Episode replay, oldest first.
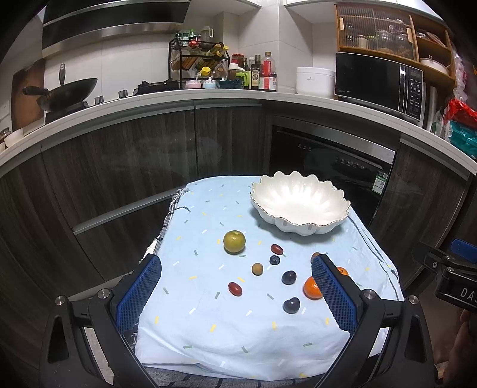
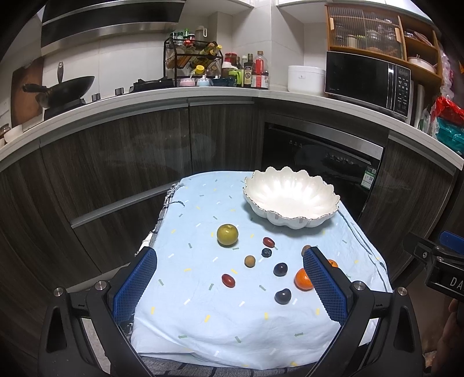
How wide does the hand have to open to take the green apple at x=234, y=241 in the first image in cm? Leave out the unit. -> 4.7
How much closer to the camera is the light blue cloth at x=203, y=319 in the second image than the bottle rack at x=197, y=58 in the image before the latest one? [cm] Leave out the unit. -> 56.6
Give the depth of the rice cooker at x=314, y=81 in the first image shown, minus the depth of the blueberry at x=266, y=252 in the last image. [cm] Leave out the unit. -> 39.1
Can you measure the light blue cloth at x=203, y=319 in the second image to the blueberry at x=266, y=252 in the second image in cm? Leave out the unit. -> 18.9
